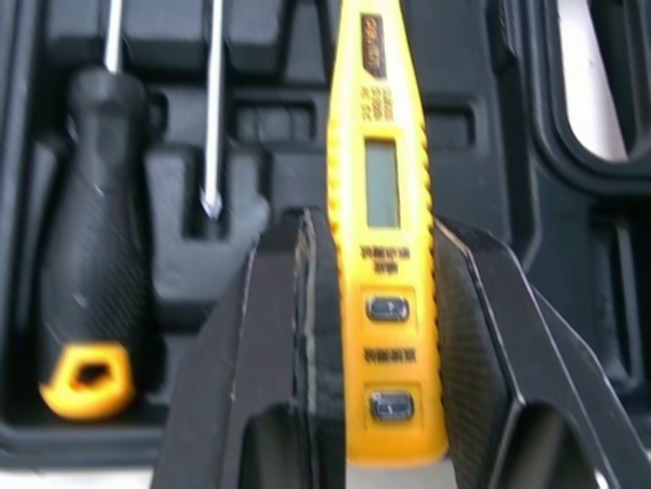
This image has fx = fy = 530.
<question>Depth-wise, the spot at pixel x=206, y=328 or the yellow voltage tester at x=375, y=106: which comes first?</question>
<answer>spot at pixel x=206, y=328</answer>
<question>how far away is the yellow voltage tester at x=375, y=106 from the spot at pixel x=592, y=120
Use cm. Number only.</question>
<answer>9.9</answer>
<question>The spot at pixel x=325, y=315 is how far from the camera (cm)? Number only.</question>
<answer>6.7</answer>
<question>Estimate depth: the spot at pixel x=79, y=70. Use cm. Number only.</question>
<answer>14.3</answer>
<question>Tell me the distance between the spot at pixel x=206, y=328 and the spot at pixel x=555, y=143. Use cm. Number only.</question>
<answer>11.4</answer>
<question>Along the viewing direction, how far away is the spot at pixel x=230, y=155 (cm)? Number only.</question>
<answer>14.2</answer>
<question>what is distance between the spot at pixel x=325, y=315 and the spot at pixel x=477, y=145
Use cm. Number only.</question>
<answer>10.0</answer>
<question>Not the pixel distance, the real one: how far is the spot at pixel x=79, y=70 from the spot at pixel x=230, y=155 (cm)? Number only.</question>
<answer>4.8</answer>
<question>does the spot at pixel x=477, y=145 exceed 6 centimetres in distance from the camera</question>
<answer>Yes.</answer>
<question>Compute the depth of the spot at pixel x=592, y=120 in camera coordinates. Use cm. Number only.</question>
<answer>16.1</answer>
